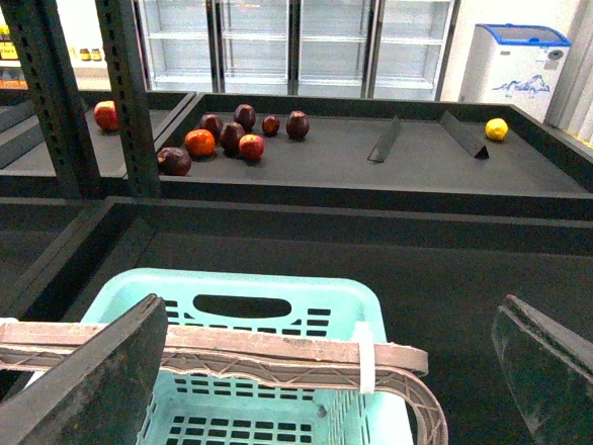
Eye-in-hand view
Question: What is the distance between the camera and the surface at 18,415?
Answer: From the look of it, the surface at 18,415 is 61 mm from the camera.

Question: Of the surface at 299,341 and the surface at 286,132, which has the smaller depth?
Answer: Looking at the surface at 299,341 and the surface at 286,132, the camera sits closer to the surface at 299,341.

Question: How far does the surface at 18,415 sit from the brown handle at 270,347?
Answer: Straight-line distance, the brown handle at 270,347 to the surface at 18,415: 167 mm.

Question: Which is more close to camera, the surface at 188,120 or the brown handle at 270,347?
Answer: Between the surface at 188,120 and the brown handle at 270,347, the one closer to the camera is the brown handle at 270,347.

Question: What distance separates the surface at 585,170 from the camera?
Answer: The surface at 585,170 has a depth from the camera of 1106 mm.

